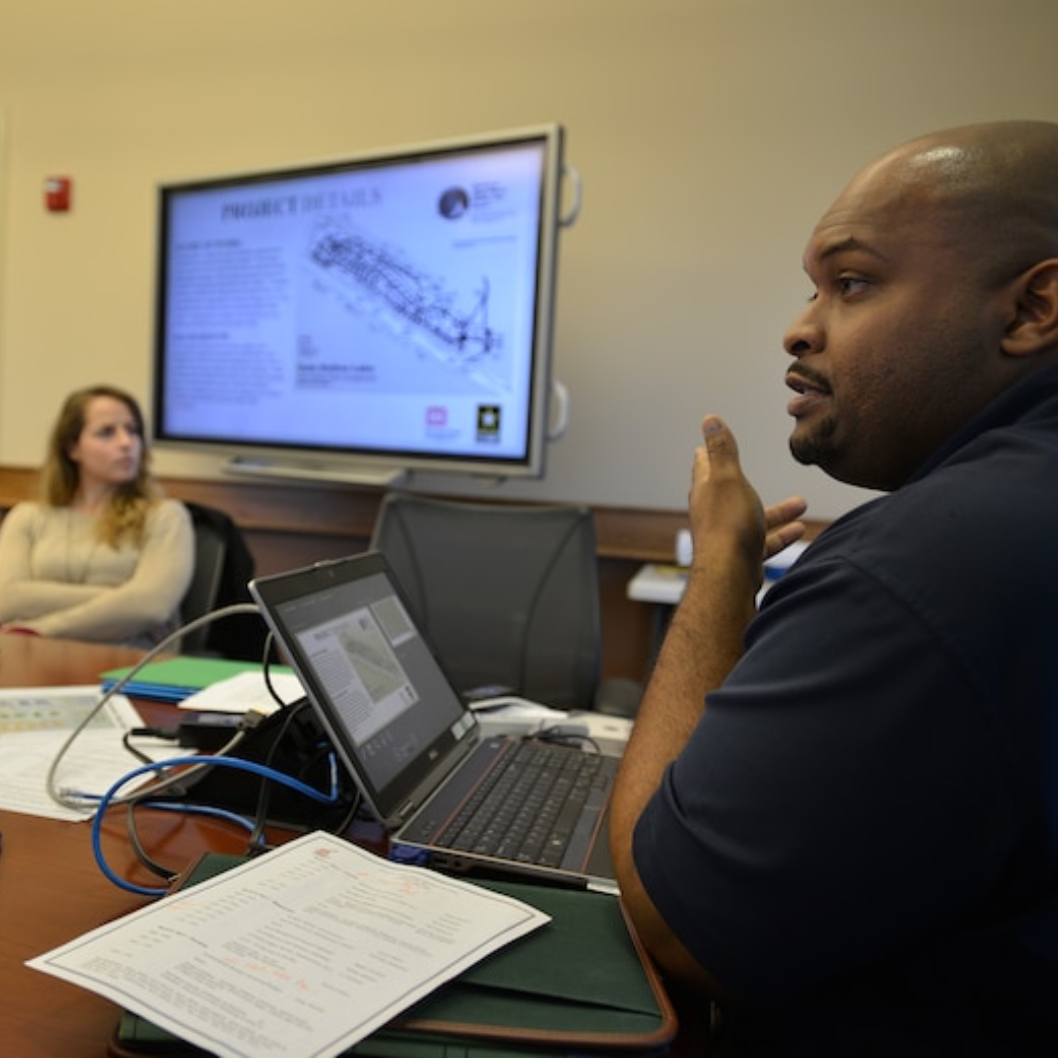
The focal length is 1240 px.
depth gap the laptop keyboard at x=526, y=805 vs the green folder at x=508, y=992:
29 cm
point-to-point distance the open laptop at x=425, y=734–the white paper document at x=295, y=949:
37 cm
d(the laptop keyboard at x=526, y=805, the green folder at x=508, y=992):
30 cm
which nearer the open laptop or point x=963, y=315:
point x=963, y=315
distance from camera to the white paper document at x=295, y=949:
67 cm
